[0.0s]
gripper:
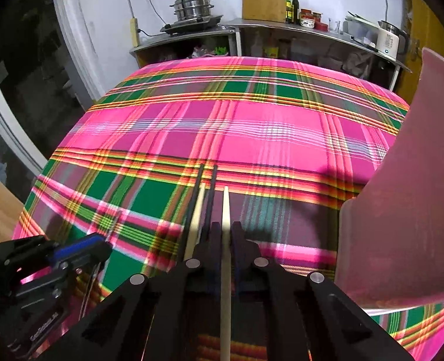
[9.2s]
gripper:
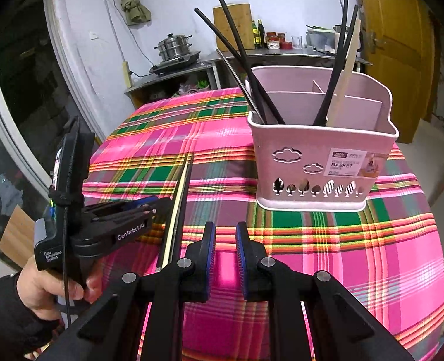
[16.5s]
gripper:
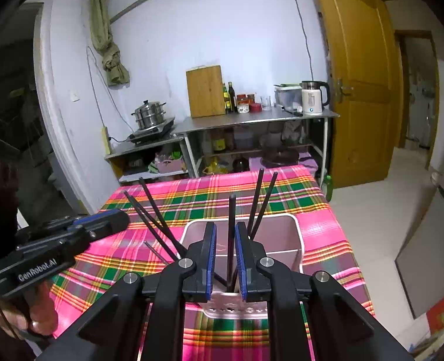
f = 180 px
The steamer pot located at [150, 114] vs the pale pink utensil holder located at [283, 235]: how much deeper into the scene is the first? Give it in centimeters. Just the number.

103.8

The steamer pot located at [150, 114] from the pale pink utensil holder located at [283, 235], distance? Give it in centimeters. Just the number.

136.5

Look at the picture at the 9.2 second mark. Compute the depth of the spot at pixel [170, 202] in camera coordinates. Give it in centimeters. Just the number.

24.2

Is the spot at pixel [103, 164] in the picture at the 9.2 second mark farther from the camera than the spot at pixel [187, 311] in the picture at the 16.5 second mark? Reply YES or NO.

YES.

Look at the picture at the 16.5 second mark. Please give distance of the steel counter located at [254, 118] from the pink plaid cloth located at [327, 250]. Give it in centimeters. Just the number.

103.8

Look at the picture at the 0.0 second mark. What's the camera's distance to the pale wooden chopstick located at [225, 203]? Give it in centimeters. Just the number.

14.0

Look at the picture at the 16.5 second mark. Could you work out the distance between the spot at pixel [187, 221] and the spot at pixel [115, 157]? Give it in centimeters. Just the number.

129.3

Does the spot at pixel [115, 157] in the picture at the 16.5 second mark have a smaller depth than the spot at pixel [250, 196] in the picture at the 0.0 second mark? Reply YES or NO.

NO.

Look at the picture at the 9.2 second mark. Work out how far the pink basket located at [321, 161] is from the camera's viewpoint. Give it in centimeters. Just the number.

14.4

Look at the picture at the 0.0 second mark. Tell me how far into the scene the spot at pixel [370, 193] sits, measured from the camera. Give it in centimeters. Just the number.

9.0

